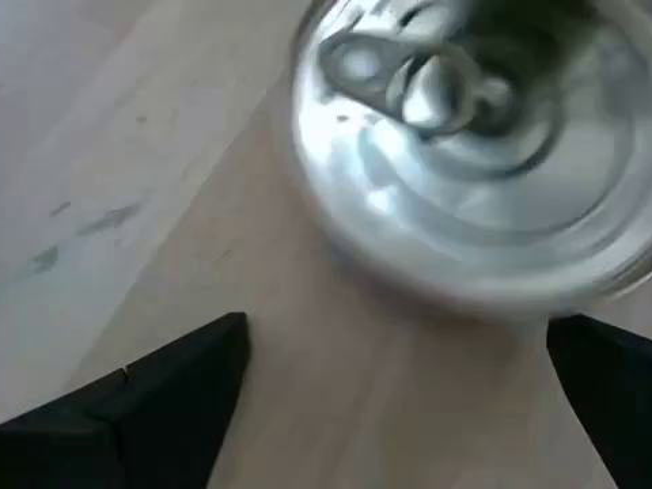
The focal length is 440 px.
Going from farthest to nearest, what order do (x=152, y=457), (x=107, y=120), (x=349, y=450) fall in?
1. (x=107, y=120)
2. (x=349, y=450)
3. (x=152, y=457)

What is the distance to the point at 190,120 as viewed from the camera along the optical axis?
0.436ft

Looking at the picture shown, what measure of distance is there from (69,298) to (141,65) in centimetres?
7.2

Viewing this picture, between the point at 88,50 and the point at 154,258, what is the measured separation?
7.0 cm

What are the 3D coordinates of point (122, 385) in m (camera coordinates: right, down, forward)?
(-0.032, 0.022, 0.071)

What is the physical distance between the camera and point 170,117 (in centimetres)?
13.3

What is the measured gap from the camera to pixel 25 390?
0.11 meters

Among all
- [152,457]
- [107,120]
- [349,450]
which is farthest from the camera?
[107,120]

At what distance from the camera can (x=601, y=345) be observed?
82mm

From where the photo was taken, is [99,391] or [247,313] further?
[247,313]

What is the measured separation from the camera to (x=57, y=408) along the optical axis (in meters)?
0.06

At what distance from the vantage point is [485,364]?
0.378 ft

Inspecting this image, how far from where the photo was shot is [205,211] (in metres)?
0.13

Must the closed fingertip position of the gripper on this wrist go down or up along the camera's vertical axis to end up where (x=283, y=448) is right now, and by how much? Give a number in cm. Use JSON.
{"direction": "down", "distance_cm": 3.0}

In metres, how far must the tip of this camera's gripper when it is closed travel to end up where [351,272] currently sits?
0.02

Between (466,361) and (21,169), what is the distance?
13.4 centimetres

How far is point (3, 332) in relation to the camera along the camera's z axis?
0.12 meters

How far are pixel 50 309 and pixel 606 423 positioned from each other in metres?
0.13

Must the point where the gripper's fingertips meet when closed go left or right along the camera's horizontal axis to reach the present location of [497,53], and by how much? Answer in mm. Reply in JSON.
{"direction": "right", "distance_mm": 24}

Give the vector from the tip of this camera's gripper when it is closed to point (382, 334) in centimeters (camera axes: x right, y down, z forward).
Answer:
(-0.3, 0.4, 0.9)

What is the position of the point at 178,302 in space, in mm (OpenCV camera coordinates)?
(-39, 15, 119)

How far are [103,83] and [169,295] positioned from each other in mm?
68

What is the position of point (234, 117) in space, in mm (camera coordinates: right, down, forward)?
(-27, -38, 133)

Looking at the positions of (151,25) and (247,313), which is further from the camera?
(151,25)

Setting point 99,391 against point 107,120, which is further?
point 107,120

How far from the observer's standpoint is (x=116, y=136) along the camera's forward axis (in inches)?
5.17

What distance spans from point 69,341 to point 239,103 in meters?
0.08
